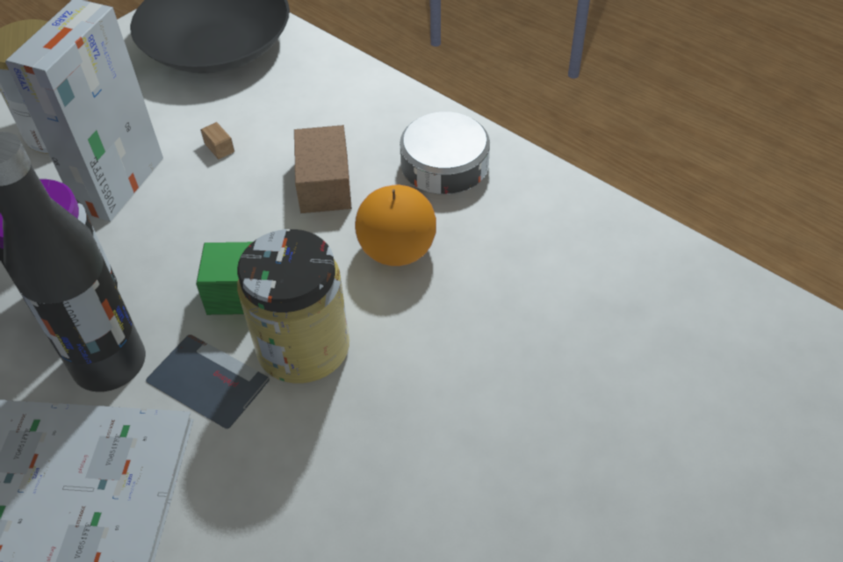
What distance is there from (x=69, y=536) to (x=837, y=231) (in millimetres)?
1744

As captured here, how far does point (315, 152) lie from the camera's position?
2.634ft

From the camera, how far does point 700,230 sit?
74.83 inches

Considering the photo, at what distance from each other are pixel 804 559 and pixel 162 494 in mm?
449

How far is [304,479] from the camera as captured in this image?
0.641 m

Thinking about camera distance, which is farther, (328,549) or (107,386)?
(107,386)

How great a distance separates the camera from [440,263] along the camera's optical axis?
0.768 m

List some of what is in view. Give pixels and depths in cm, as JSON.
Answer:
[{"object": "bottle", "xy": [64, 278], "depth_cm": 58.9}, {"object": "can", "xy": [444, 153], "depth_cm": 80.6}]

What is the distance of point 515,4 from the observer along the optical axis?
96.22 inches

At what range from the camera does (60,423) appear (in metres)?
0.661

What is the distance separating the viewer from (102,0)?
2.496 m

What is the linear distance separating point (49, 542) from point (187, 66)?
1.615ft

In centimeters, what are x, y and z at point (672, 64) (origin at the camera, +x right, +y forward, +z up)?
(64.9, 226.4, 56.1)

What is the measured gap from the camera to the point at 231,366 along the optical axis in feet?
2.308

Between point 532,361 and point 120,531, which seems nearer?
point 120,531

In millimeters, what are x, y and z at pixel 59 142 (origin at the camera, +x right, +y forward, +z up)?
(-307, 741, 117)

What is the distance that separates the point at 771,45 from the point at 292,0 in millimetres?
1311

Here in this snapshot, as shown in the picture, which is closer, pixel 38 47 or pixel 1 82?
pixel 38 47
